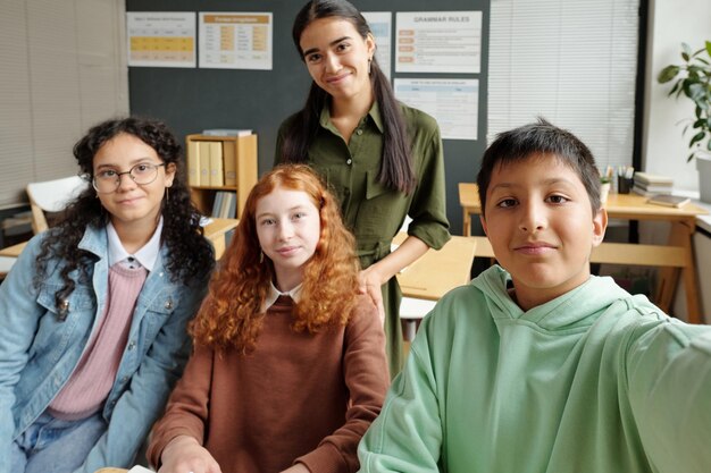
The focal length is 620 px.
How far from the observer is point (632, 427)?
731 millimetres

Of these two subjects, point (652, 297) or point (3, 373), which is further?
point (652, 297)

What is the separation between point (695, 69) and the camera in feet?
12.6

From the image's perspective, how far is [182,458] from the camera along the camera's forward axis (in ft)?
3.55

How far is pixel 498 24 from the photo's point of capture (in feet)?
15.0

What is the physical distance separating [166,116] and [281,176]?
4.04 meters

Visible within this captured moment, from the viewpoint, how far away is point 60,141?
4223mm

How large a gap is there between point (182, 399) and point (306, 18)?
36.3 inches

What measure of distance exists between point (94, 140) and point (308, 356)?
0.75 metres

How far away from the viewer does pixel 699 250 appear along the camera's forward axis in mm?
3666

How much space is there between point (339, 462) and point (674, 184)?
3.89 meters

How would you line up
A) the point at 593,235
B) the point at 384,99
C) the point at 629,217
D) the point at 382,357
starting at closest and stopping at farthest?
the point at 593,235 < the point at 382,357 < the point at 384,99 < the point at 629,217

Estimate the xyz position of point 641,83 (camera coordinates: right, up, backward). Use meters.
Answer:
(2.06, 1.10, -4.47)

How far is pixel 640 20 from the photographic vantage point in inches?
173

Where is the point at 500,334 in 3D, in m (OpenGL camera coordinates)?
(0.22, -0.15, -0.92)

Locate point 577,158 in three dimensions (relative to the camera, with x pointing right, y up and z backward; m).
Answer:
(0.33, 0.12, -0.93)

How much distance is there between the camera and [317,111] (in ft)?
5.35

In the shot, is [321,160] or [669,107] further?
[669,107]

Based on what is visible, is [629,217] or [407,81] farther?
[407,81]

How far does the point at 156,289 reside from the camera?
146 cm

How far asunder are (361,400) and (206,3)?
440 centimetres

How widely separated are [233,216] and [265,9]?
160cm

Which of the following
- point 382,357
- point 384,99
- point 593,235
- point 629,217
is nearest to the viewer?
point 593,235
